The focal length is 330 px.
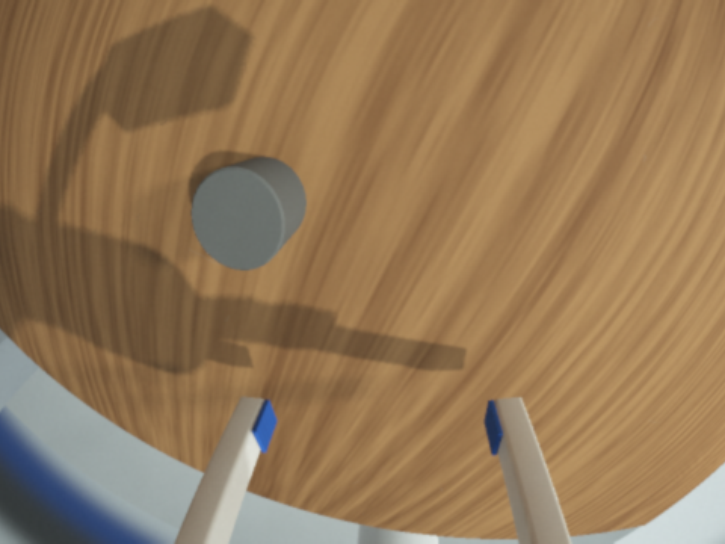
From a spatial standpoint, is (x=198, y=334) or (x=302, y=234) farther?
(x=198, y=334)

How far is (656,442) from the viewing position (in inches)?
5.57

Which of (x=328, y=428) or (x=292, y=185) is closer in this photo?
(x=292, y=185)

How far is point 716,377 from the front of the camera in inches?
4.50

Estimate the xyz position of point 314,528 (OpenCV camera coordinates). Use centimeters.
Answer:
(-41.8, 192.1, 199.6)

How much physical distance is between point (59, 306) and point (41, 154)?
0.085 meters

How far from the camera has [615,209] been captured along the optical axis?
8.7 cm

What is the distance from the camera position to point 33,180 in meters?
0.105

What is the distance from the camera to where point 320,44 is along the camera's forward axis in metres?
0.078

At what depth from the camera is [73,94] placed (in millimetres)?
87

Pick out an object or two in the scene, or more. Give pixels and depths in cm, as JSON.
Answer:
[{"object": "cylinder", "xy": [248, 212], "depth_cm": 7.9}]

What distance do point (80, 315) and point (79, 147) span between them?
0.295 feet

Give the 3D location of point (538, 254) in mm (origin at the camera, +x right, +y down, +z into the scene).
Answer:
(57, -6, 98)

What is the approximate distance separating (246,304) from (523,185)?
10.2cm

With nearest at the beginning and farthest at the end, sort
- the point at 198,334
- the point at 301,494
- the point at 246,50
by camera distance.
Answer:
the point at 246,50 → the point at 198,334 → the point at 301,494

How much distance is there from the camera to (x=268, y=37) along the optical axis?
7.8 centimetres

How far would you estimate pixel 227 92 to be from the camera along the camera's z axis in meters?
0.086

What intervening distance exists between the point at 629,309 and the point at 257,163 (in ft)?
0.465
